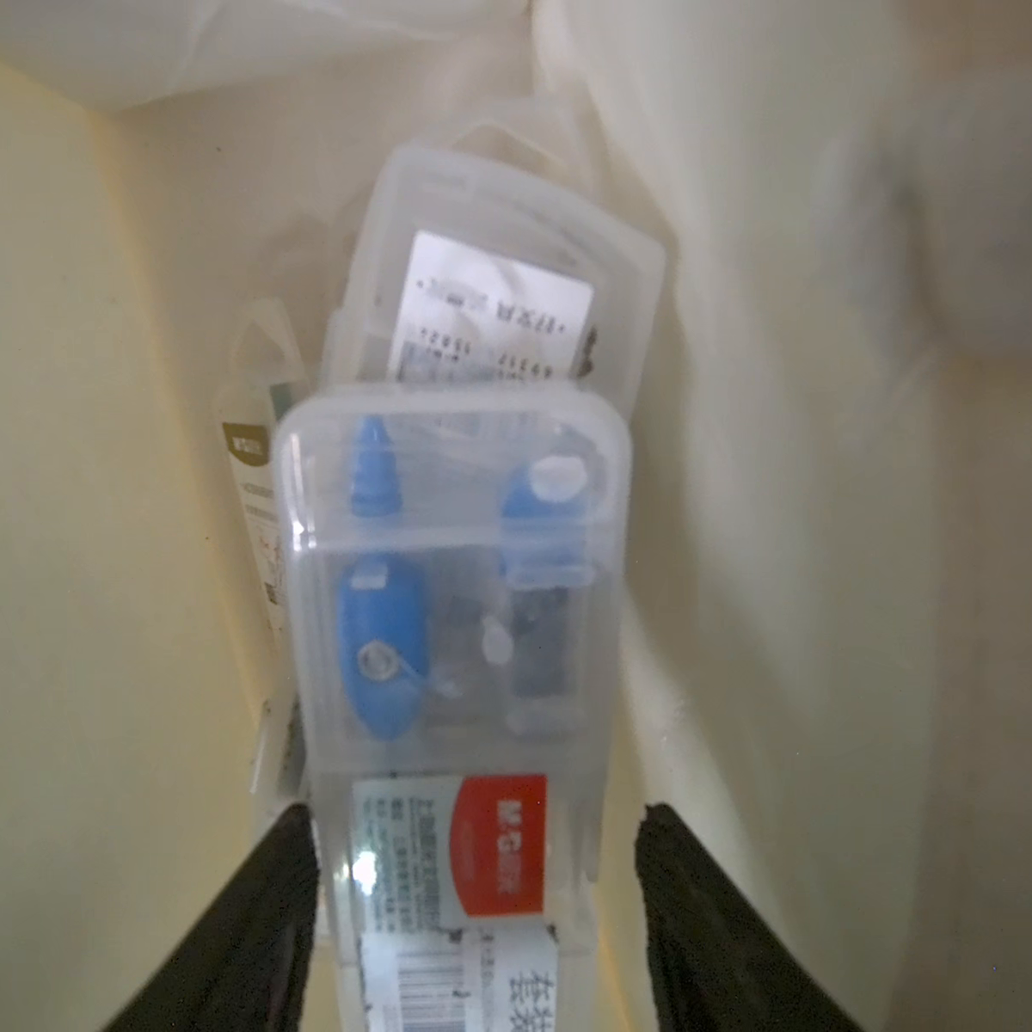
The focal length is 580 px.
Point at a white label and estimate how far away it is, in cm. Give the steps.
Pixel: (472, 979)
Opposite edges: (362, 978), (558, 978)
Size in pixels = 558 - 362 = 196 px
Physical size ≈ 3.4 cm
Depth = focal length · physical size / size in pixels = 580 · 3.4 / 196 = 10.1 cm
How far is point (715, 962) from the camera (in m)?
0.069
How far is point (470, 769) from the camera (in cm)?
9.5
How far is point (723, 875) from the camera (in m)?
0.079
